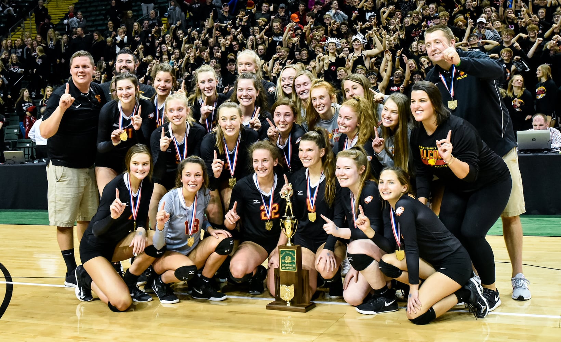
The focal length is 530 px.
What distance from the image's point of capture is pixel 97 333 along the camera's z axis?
326 centimetres

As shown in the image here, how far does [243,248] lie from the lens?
4.01m

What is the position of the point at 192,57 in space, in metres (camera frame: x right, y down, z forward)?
(-1.98, -2.55, 11.93)

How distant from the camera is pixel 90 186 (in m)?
4.57

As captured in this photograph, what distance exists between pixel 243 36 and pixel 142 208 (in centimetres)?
906

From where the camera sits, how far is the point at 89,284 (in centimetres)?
392

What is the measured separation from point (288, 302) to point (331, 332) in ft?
1.81

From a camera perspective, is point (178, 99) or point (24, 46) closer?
point (178, 99)

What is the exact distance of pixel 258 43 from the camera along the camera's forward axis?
38.1ft

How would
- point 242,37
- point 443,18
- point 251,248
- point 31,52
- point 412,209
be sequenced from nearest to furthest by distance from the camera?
point 412,209
point 251,248
point 443,18
point 242,37
point 31,52

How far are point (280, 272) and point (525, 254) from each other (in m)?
2.69

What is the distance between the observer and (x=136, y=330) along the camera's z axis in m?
3.30

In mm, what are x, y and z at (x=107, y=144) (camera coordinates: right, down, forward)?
(-1369, -207, 4195)

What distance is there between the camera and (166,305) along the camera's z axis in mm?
3818

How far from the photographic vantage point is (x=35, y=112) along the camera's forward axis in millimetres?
12227

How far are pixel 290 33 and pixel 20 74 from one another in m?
8.49

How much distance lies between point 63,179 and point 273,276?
1957mm

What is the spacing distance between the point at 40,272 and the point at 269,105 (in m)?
2.66

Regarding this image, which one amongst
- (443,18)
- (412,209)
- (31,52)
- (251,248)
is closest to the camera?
(412,209)

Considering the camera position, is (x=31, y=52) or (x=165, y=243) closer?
(x=165, y=243)

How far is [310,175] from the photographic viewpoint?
394cm

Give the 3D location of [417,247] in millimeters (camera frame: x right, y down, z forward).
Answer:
(847, 470, 3275)
